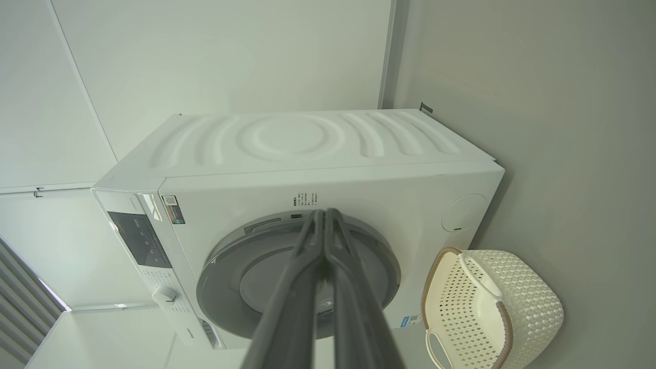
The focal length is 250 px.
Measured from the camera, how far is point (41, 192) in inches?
34.25
